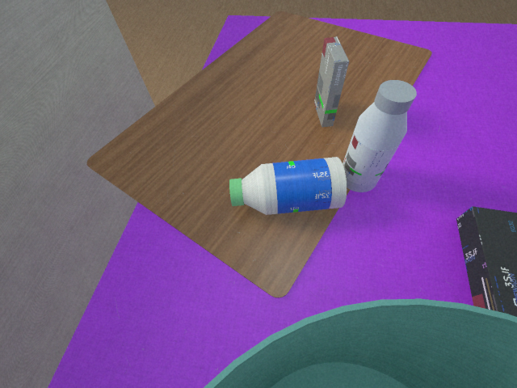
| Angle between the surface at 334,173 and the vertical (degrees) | 77 |
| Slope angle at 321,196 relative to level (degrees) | 59 |
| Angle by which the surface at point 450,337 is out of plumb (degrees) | 6 |
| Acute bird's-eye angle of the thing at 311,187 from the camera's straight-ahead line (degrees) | 90 |
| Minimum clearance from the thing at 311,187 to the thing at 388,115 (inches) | 0.6 |
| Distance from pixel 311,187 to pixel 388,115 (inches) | 3.6 |
